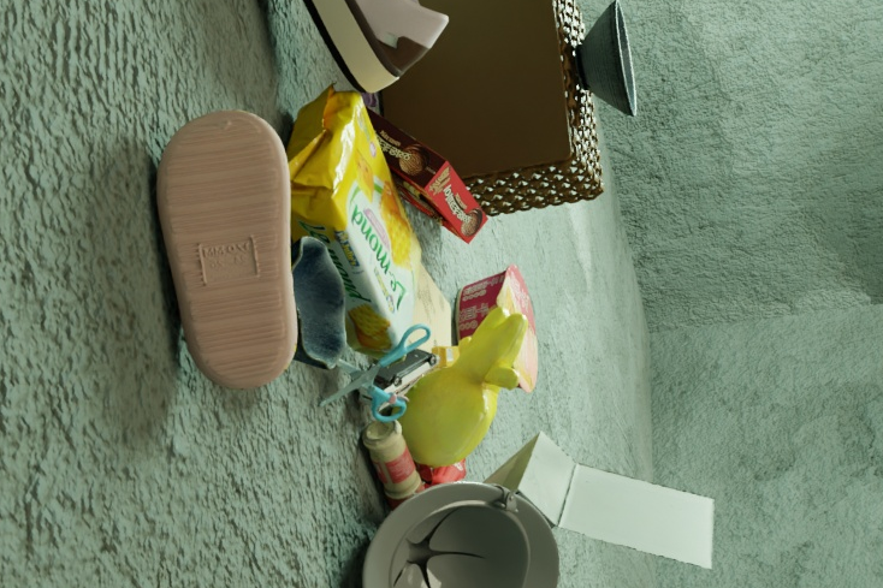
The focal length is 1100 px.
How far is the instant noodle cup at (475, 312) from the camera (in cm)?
152.0
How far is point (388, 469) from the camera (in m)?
1.086
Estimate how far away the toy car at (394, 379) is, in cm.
111.9
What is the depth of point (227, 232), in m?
0.753
